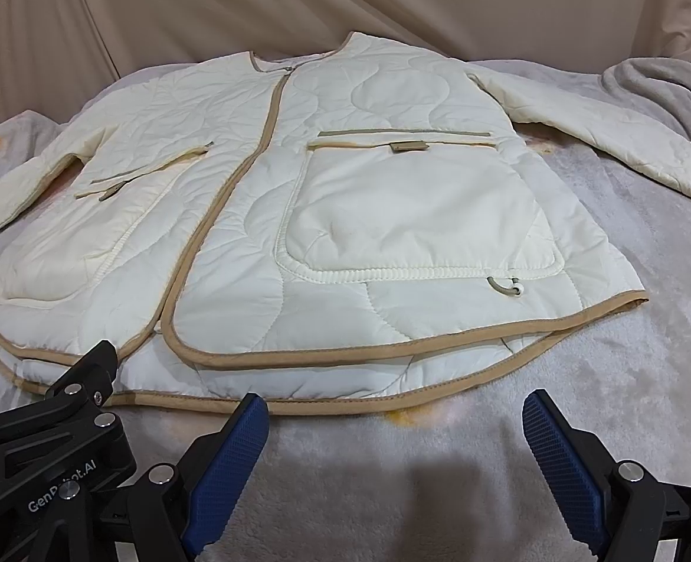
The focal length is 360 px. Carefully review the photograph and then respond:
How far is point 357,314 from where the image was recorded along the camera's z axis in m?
0.113

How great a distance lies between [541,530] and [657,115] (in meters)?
0.582

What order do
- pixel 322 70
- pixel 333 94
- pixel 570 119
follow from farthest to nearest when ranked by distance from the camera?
1. pixel 322 70
2. pixel 333 94
3. pixel 570 119

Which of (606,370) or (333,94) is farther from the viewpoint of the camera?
(333,94)

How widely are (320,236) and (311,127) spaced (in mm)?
168

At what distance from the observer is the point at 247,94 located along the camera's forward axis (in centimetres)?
34.2

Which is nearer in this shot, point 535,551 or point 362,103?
point 535,551

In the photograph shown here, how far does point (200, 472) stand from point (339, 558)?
0.043 m

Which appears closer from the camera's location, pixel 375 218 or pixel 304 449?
pixel 304 449

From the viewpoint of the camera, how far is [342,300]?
4.61 inches

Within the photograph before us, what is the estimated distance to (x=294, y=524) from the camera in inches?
3.26

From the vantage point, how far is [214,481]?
6.8cm

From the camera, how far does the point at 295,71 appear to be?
0.378m

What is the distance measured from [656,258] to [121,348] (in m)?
0.281

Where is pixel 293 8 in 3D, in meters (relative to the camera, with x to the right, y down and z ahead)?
(-0.099, -0.426, 0.452)

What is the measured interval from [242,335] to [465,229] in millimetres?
90

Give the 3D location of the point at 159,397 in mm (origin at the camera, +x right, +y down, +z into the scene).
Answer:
(-63, 37, 104)

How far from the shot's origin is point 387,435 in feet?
0.318

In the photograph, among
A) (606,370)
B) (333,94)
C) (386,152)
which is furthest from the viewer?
(333,94)

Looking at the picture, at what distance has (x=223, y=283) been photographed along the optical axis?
0.423 feet

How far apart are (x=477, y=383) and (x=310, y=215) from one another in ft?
0.296

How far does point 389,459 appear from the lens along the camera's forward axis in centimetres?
9.2

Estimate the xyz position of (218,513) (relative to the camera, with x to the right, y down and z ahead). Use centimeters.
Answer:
(-3.1, 5.1, 6.6)
